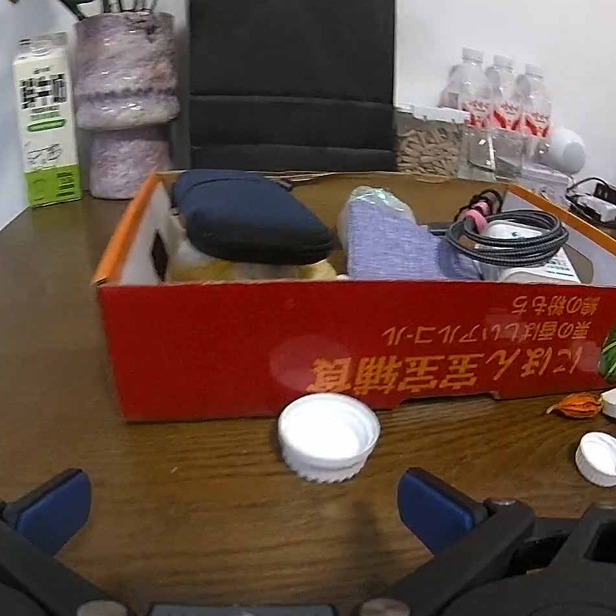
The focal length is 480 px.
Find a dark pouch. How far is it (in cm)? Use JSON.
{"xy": [240, 216], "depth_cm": 22.2}
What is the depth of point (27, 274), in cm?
39.5
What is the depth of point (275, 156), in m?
0.574
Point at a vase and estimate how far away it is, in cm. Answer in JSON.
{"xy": [125, 82], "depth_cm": 50.0}
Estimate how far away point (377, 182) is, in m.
0.392
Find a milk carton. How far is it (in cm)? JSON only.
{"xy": [42, 64], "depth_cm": 50.0}
